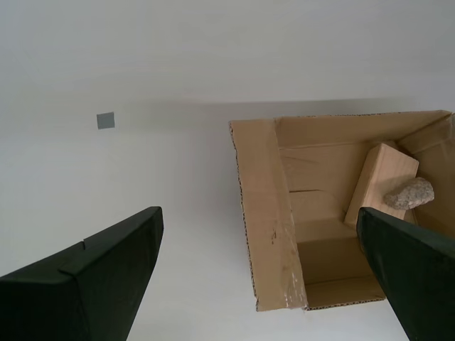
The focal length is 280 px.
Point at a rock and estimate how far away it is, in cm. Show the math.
Location: (414, 193)
Opposite edges: (390, 205), (431, 185)
Apparent span = sqrt((431 - 390)^2 + (205 - 185)^2) = 46 px
Physical span: about 5.8 cm
Depth = focal length * physical span / apparent span = 280 * 5.8 / 46 = 35.3 cm
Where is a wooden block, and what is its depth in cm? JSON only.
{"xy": [387, 167], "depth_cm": 38.0}
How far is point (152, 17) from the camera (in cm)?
45.0
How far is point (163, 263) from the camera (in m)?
0.364
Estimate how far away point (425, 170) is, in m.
0.389
